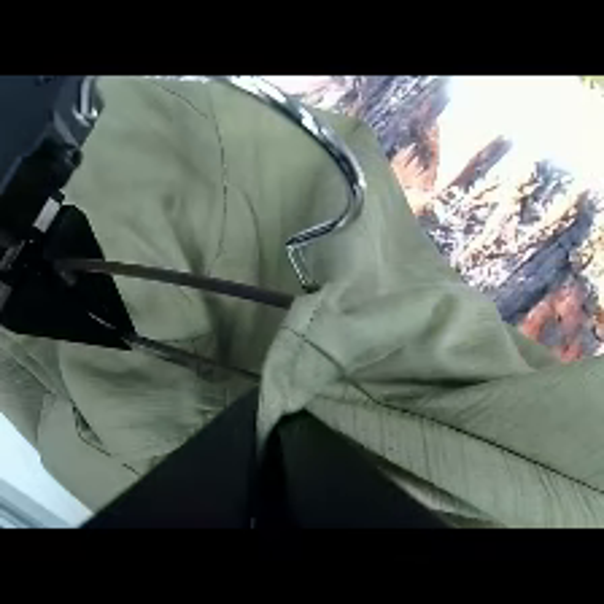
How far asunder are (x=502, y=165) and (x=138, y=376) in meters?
0.320

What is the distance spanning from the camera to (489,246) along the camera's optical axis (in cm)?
48.4

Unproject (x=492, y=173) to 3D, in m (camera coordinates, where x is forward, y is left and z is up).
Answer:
(0.481, -0.178, 0.125)

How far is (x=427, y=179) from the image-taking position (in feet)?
1.599

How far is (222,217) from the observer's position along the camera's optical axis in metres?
0.455

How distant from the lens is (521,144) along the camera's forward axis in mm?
476

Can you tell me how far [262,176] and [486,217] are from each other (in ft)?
0.591

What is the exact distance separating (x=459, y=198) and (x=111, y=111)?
27.4 centimetres

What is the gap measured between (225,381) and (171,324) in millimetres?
57

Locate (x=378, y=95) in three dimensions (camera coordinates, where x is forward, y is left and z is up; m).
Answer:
(0.480, -0.090, 0.185)

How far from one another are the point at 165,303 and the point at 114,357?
53 millimetres

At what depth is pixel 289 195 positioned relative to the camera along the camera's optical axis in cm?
44.3

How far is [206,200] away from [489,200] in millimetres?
220

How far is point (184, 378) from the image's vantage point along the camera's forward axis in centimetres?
44.0

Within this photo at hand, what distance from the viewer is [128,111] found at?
459mm

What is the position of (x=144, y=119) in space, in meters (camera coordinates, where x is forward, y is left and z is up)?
(0.459, 0.088, 0.159)

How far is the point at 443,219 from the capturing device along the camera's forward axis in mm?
488

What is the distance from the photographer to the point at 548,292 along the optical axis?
0.479 metres
